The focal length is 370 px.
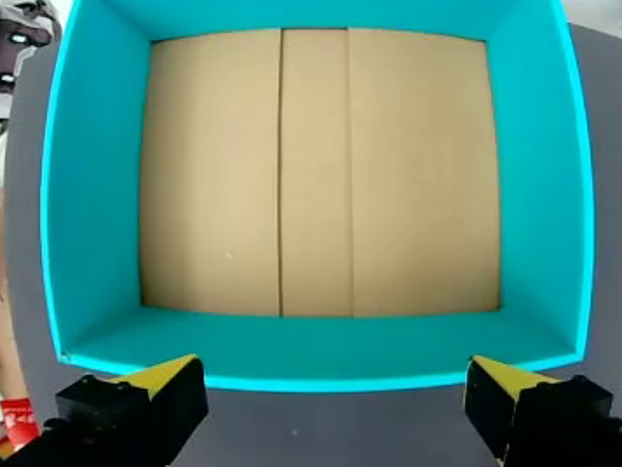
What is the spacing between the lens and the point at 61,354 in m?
0.211

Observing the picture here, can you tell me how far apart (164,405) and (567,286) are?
251 mm

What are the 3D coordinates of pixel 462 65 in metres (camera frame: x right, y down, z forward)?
(0.149, -0.168, 0.318)

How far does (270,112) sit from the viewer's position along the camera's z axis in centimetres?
33.0

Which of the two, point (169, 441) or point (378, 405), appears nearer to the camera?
point (169, 441)

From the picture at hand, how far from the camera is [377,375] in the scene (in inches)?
8.02

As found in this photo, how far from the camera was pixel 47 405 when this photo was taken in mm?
367

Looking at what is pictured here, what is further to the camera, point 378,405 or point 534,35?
point 378,405

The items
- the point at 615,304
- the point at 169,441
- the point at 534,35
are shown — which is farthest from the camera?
the point at 615,304

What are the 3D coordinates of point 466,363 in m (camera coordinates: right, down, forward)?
(0.096, 0.082, 0.207)

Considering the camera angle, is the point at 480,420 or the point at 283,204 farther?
the point at 283,204

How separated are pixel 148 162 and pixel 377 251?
0.240 metres

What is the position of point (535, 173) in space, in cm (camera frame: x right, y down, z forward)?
(17.8, -4.7, 25.1)

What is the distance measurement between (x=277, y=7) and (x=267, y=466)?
46.6 centimetres

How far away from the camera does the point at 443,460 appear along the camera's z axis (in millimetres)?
339

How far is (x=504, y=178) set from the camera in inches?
12.18

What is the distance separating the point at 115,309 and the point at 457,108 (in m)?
0.369

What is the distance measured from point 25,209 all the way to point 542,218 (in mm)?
550

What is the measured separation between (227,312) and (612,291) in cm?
43.0

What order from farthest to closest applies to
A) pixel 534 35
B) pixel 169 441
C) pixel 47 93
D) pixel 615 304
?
pixel 47 93 → pixel 615 304 → pixel 534 35 → pixel 169 441

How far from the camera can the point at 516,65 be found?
260 mm

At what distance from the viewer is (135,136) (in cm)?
32.9

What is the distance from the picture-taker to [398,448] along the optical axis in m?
0.341
